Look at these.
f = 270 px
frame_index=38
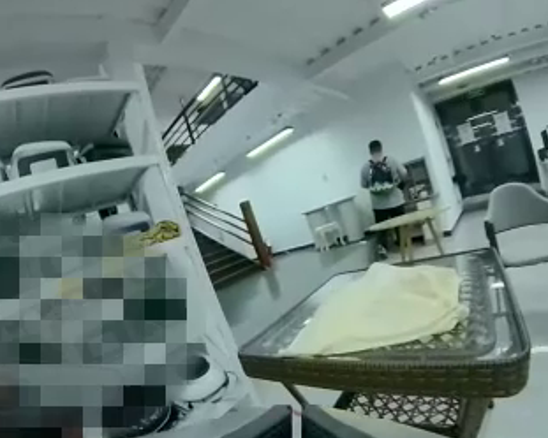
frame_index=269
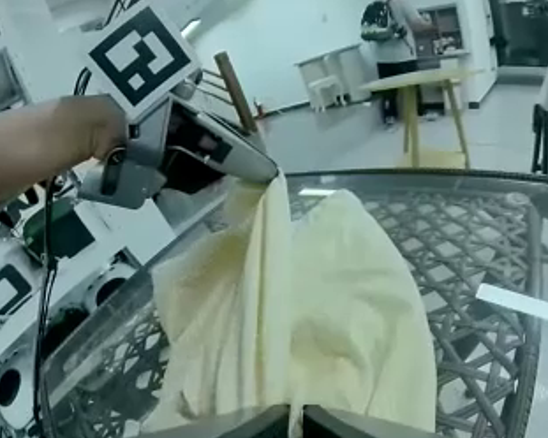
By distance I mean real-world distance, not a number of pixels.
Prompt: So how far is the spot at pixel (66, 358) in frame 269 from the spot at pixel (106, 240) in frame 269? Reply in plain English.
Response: Just about 2.4 ft.

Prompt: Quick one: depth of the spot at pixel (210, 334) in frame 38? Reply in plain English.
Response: About 4.4 ft.

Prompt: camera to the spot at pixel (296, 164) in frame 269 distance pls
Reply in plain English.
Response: That's 8.7 ft.

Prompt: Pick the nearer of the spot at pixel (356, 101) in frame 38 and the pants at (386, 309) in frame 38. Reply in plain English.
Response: The pants at (386, 309) in frame 38, it seems.

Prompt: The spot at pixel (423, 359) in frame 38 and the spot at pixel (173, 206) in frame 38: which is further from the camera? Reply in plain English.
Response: Farther: the spot at pixel (173, 206) in frame 38

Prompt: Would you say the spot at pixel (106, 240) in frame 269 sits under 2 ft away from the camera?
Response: No

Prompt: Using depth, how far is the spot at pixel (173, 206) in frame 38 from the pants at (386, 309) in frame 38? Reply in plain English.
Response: I get 3.6 ft.

